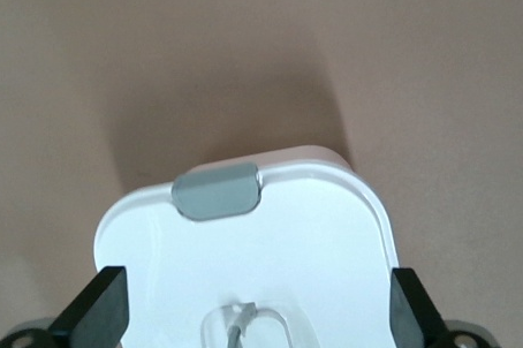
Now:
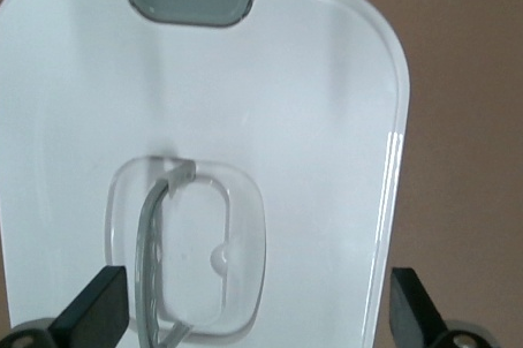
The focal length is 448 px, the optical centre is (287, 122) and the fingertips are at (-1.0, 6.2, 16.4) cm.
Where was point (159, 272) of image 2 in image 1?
out of view
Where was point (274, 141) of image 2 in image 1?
[304, 277]
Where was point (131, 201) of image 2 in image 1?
[217, 339]
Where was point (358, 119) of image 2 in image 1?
[358, 251]
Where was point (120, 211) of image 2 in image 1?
[212, 347]
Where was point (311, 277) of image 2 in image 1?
out of view
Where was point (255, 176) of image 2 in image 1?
[298, 303]
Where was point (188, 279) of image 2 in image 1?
out of view
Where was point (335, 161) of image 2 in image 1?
[351, 282]
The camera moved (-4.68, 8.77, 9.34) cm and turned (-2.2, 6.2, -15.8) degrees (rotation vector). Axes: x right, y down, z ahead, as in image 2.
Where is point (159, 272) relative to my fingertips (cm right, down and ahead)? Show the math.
Same point in image 1: out of view, so can't triangulate
Depth by eye ≈ 27.1 cm
Right of the camera = (x − centre x) × depth ÷ focal length = (159 − 287) × 27.1 ÷ 448 = -7.7 cm
Down from the camera = (y − centre y) × depth ÷ focal length = (272 − 122) × 27.1 ÷ 448 = 9.1 cm
Offset = (right, down, depth) − fingertips = (-7.7, 9.1, 27.1) − (-1.0, 6.2, 16.4) = (-6.7, 2.9, 10.7) cm
Would closing now pinch that exact spot? no
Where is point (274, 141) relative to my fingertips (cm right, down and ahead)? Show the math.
Same point in image 1: (304, 277)
Lens distortion: small
With the camera's turn undone = (304, 277) rotated by (2.2, -6.2, 15.8) degrees = (216, 251)
Disparity in y = 251 − 141 = 110 px
Pixels from centre = 251 − 122 = 129 px
Depth = (focal length × move down − pixels from centre × move ahead) ÷ disparity = (448 × 8.77 − 129 × 9.34) ÷ 110 = (3928.96 − 1204.86) ÷ 110 = 2724.1 ÷ 110 = 24.8 cm
Right of the camera = (x − centre x) × depth ÷ focal length = (274 − 287) × 24.8 ÷ 448 = -0.7 cm
Down from the camera = (y − centre y) × depth ÷ focal length = (141 − 122) × 24.8 ÷ 448 = 1.1 cm
Offset = (right, down, depth) − fingertips = (-0.7, 1.1, 24.8) − (-1.0, 6.2, 16.4) = (0.3, -5.1, 8.4) cm
Would closing now pinch that exact spot? no
